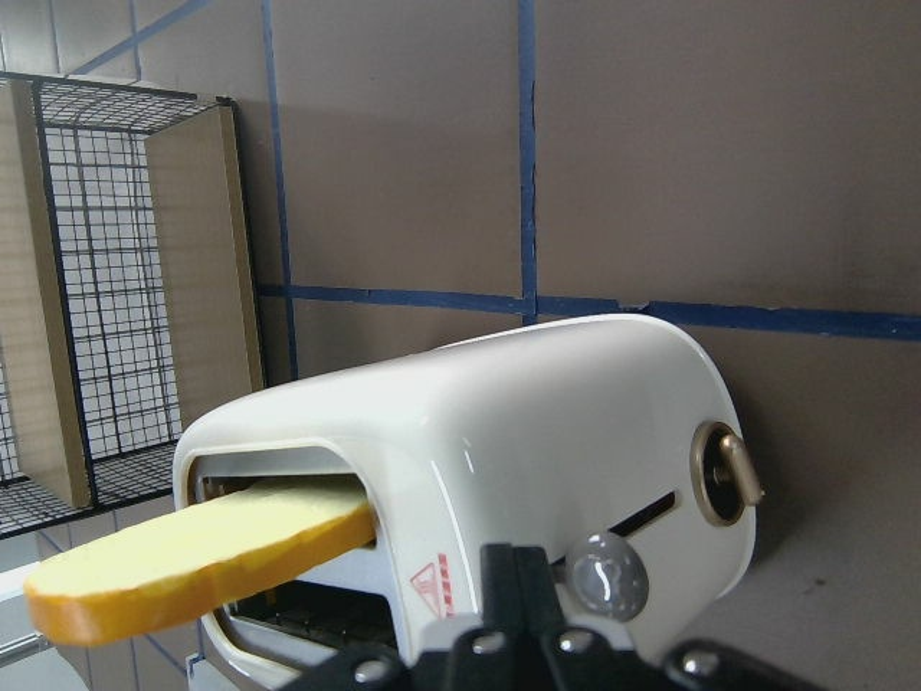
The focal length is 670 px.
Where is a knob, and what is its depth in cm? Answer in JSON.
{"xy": [606, 573], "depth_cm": 17.5}
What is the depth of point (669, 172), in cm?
29.8
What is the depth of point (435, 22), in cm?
38.0
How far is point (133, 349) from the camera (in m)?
0.716
